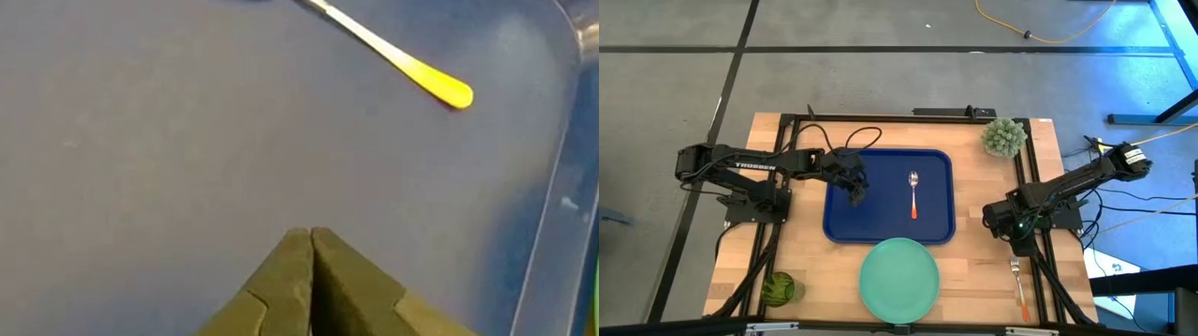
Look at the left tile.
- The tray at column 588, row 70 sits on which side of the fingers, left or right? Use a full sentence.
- The tray at column 588, row 70 lies to the gripper's right.
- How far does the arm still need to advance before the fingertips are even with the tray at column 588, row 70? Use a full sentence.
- Depth-wise, along the approach, the tray at column 588, row 70 lies in front of the fingers by 0.21 m.
